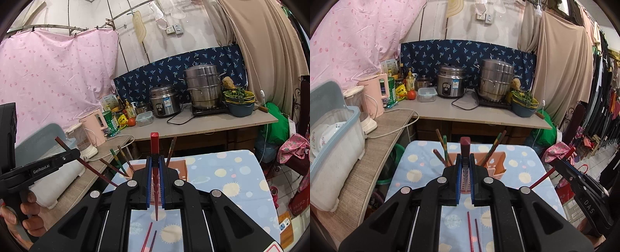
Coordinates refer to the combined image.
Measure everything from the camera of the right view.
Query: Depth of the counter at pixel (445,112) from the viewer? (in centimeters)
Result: 77.5 centimeters
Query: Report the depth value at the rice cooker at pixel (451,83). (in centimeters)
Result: 89.7 centimeters
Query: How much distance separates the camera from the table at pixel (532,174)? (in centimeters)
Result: 45.0 centimeters
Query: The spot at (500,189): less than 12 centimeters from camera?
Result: yes
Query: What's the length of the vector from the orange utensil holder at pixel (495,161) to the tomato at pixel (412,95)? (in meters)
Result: 0.812 meters
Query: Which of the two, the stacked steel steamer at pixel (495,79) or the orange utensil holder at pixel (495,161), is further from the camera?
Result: the stacked steel steamer
